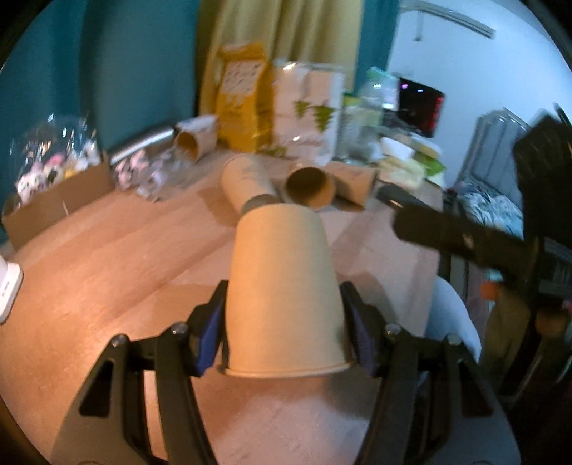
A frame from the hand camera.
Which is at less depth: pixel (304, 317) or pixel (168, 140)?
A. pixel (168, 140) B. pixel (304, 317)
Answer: B.
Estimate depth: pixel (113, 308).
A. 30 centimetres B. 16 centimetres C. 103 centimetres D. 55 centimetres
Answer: B.
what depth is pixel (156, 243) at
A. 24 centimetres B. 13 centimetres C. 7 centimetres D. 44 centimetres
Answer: A.
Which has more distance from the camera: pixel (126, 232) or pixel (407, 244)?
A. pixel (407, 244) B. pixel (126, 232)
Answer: A.
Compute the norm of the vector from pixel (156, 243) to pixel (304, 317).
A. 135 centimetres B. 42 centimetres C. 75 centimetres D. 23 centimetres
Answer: D.
